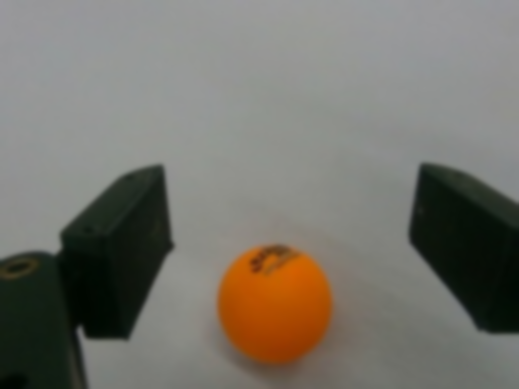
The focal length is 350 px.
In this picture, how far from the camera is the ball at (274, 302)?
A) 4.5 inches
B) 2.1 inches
A
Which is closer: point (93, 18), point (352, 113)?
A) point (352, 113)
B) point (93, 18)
A
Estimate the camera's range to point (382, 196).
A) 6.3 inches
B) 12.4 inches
A
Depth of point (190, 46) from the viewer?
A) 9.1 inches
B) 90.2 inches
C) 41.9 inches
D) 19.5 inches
A
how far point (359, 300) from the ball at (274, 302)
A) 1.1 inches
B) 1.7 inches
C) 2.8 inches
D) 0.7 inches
B
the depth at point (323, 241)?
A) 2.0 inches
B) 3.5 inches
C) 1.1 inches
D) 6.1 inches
D
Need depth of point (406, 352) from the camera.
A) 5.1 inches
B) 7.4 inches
A
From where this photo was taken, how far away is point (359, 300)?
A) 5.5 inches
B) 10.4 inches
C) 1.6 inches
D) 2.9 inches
A
